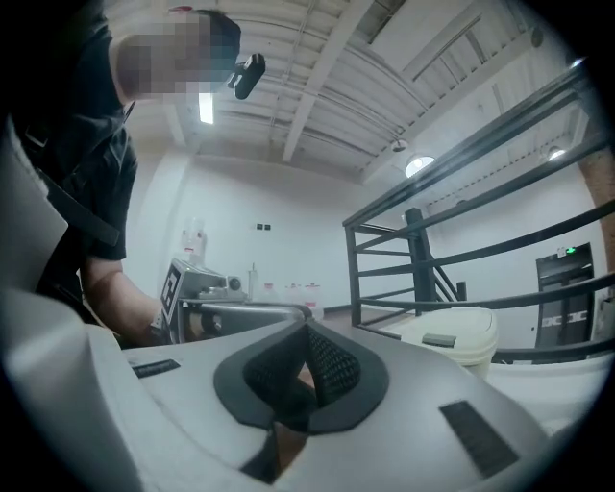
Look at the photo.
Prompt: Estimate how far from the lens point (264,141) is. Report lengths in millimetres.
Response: Approx. 3007 mm.

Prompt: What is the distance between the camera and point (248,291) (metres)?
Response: Approx. 2.48 m.

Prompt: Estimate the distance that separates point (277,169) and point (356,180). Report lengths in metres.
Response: Approx. 2.25 m.

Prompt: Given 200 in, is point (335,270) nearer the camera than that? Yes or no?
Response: Yes.

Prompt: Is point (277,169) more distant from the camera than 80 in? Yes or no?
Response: Yes.

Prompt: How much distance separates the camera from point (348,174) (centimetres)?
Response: Approx. 389 cm.

